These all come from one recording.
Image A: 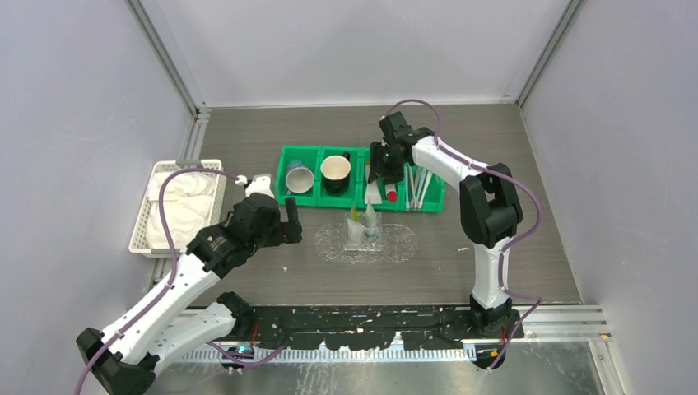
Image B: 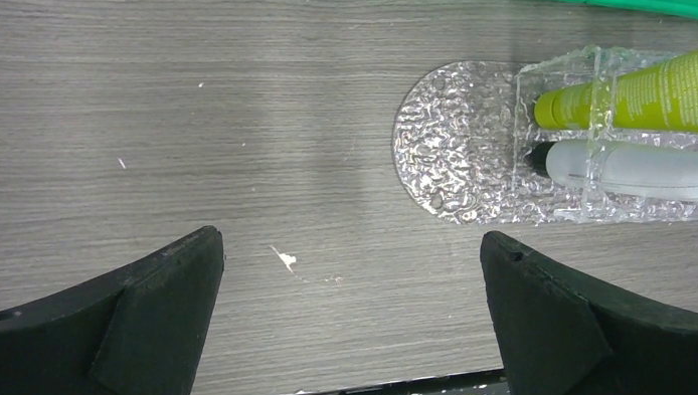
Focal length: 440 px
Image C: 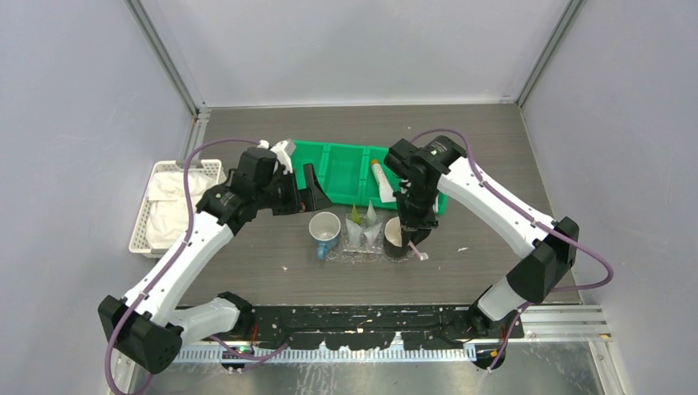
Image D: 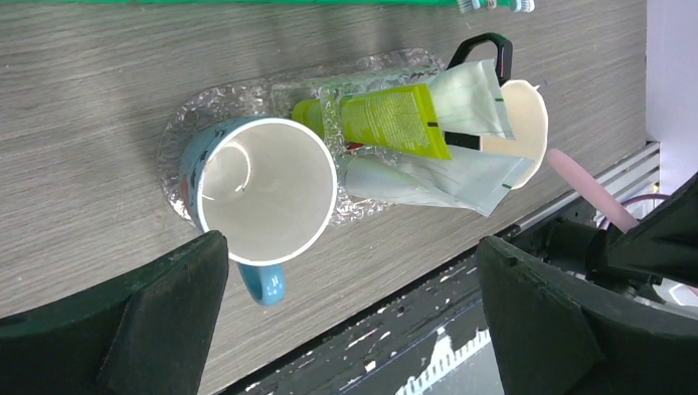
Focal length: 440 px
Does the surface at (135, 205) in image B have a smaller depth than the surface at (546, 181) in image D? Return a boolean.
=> true
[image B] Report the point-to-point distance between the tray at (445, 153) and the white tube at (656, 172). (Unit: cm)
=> 13.0 cm
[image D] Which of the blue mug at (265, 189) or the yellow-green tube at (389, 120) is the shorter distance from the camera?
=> the yellow-green tube
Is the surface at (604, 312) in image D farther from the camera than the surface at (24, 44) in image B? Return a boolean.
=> false
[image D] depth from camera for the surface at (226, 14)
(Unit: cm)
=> 31.0 cm
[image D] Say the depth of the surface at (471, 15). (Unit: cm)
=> 43.6 cm
